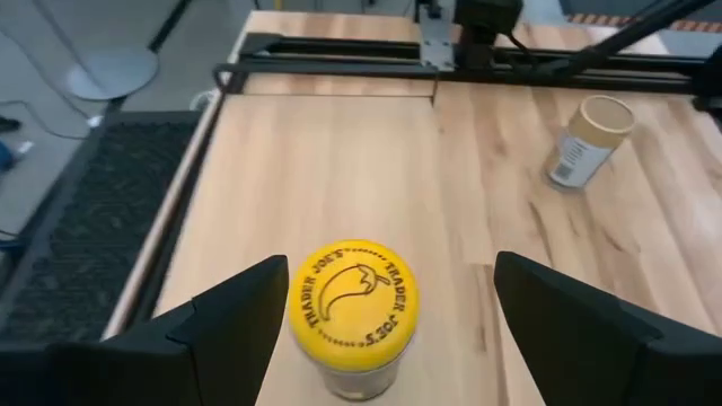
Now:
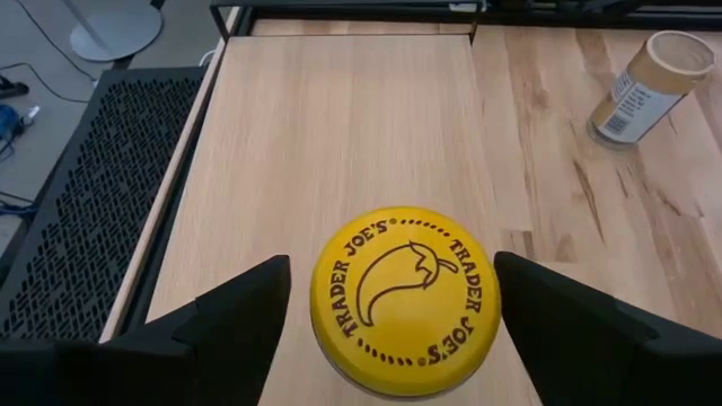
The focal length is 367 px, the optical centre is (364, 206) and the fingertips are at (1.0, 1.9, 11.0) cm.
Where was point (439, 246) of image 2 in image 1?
[378, 267]
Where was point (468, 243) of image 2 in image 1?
[399, 264]
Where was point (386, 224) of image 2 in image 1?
[342, 252]
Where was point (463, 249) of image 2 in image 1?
[394, 269]
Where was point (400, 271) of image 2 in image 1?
[350, 283]
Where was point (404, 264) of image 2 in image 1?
[353, 279]
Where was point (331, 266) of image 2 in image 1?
[302, 280]
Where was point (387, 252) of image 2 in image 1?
[342, 270]
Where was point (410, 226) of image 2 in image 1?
[358, 253]
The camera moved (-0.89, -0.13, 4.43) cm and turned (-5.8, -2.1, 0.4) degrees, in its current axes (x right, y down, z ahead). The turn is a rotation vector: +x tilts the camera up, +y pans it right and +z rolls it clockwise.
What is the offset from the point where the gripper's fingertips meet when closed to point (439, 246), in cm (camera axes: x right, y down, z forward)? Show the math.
Match in image 1: (378, 267)
Lens distortion: small
Without the rotation = (378, 267) rotated by (5.8, 2.1, -0.4) degrees = (392, 229)
Shift in x = 392 - 439 = -47 px
Pixels from centre = 392 - 364 = 28 px
Depth = (focal length · move right - pixels from centre · move ahead) / shift = (367 · (-0.89) - 28 · 4.43) / (-47) = (-326.63 - 124.04) / (-47) = -450.67 / (-47) = 9.6 cm
Right of the camera = (x - centre x) · depth / focal length = (439 - 364) · 9.6 / 367 = 2.0 cm
Down from the camera = (y - centre y) · depth / focal length = (246 - 206) · 9.6 / 367 = 1.0 cm
From the fingertips = (right, down, depth) - fingertips = (2.0, 1.0, 9.6) - (1.0, 1.9, 11.0) = (1.0, -0.9, -1.4) cm
Between the fingers? maybe
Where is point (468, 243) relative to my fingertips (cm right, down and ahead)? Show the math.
Match in image 1: (399, 264)
Lens distortion: small
Without the rotation = (399, 264) rotated by (5.8, 2.1, -0.4) degrees = (412, 226)
Shift in x = 412 - 468 = -56 px
Pixels from centre = 412 - 364 = 48 px
Depth = (focal length · move right - pixels from centre · move ahead) / shift = (367 · (-0.89) - 48 · 4.43) / (-56) = (-326.63 - 212.64) / (-56) = -539.27 / (-56) = 9.6 cm
Right of the camera = (x - centre x) · depth / focal length = (468 - 364) · 9.6 / 367 = 2.7 cm
Down from the camera = (y - centre y) · depth / focal length = (243 - 206) · 9.6 / 367 = 1.0 cm
From the fingertips = (right, down, depth) - fingertips = (2.7, 1.0, 9.6) - (1.0, 1.9, 11.0) = (1.7, -0.9, -1.4) cm
Between the fingers? maybe
